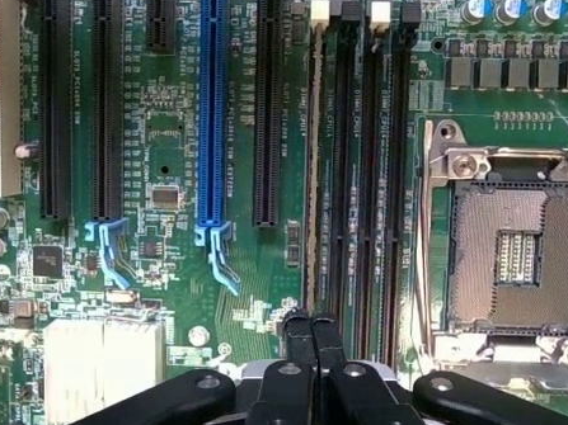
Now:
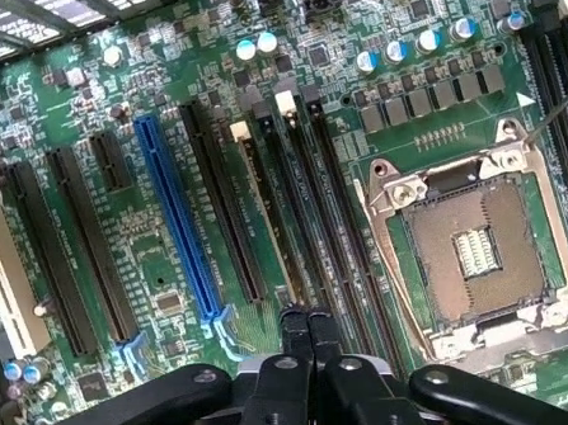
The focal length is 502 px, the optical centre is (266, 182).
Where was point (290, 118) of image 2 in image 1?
[378, 35]
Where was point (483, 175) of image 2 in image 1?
[555, 177]
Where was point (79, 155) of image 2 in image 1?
[127, 1]
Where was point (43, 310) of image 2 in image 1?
[26, 153]
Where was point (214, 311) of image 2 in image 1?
[214, 220]
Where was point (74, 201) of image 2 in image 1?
[105, 45]
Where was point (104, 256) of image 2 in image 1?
[114, 121]
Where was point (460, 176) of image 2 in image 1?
[529, 170]
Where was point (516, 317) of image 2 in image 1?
[534, 343]
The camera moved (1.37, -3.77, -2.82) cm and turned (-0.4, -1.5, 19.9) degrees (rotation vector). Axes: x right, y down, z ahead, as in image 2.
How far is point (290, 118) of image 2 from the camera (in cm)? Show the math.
Same point in image 1: (378, 35)
Lens distortion: small
Without the rotation = (378, 35) rotated by (0.4, 1.5, -19.9) degrees = (334, -1)
Parallax in y = -1 - 118 = -119 px
Pixels from centre = -1 - 182 = -183 px
Depth = (focal length × move down - pixels from centre × move ahead) / parallax = (502 × (-3.77) - (-183) × (-2.82)) / (-119) = (-1892.54 - 516.06) / (-119) = -2408.6 / (-119) = 20.2 cm
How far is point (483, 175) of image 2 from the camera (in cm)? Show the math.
Same point in image 1: (555, 177)
Lens distortion: small
Without the rotation = (555, 177) rotated by (0.4, 1.5, -19.9) degrees = (553, 72)
Parallax in y = 72 - 175 = -103 px
Pixels from centre = 72 - 182 = -110 px
Depth = (focal length × move down - pixels from centre × move ahead) / parallax = (502 × (-3.77) - (-110) × (-2.82)) / (-103) = (-1892.54 - 310.2) / (-103) = -2202.74 / (-103) = 21.4 cm
